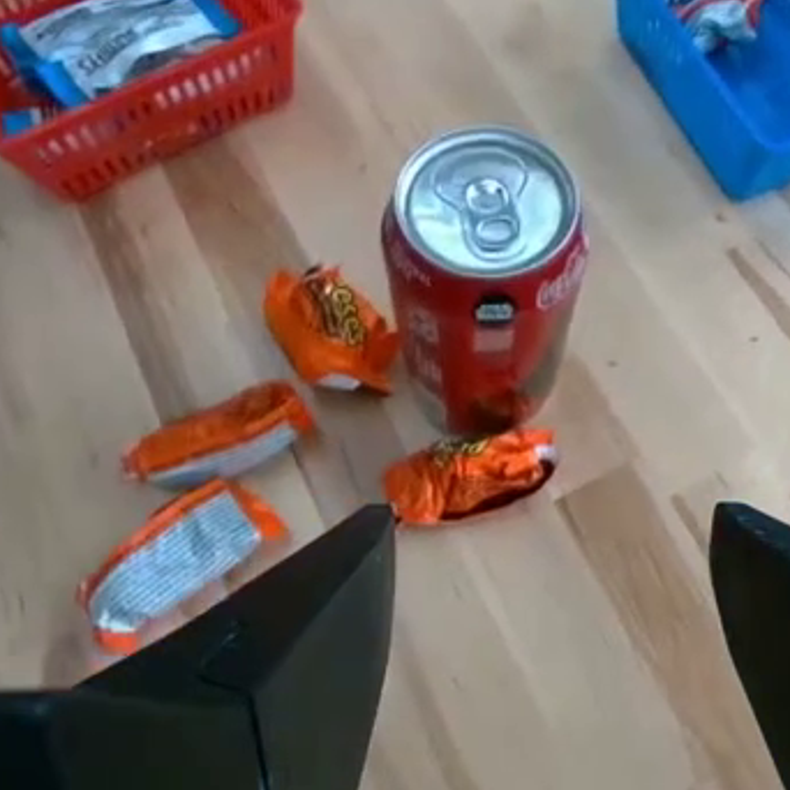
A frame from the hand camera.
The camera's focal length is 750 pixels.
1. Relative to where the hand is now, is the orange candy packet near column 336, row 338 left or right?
left
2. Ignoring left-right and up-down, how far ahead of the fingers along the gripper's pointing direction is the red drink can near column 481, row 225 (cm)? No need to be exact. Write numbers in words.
thirteen centimetres
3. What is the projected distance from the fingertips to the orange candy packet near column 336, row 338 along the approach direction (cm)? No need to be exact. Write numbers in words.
twenty centimetres
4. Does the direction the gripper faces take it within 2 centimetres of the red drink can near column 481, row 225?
no
